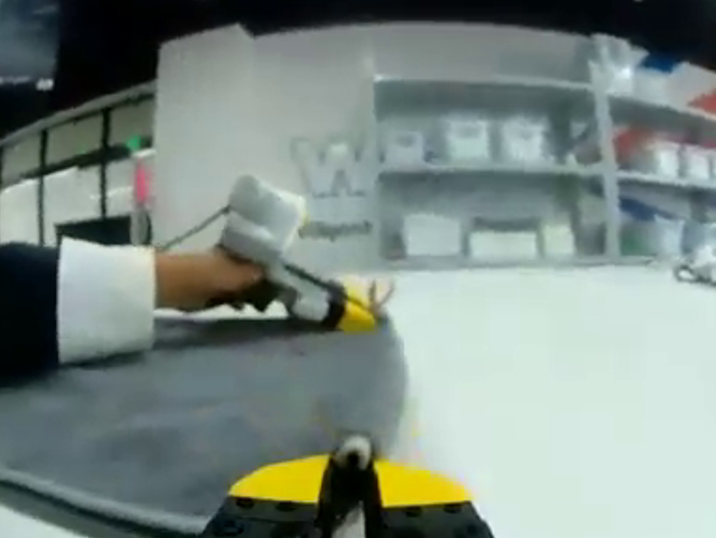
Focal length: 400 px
[request] Is the camera more than 6 m away from pixel column 367, row 38?
[reply] nope
[request] How far into the scene is pixel column 581, row 17, counting from the camera?
[reply] 2.39 m
[request] I want to know how far pixel column 604, row 117 is from pixel column 188, row 70.
[reply] 3.06 m
[request] Now determine: pixel column 450, row 386 or pixel column 93, row 93, which is farther from the camera?
[reply] pixel column 93, row 93
[request] From where this photo was taken, how far away is pixel column 294, row 170?
[reply] 2.88 m
[request] How far does the camera sit from pixel column 188, row 70?
[reply] 2.71 m
[request] camera to pixel column 604, row 117 distance pls
[reply] 2.06 m
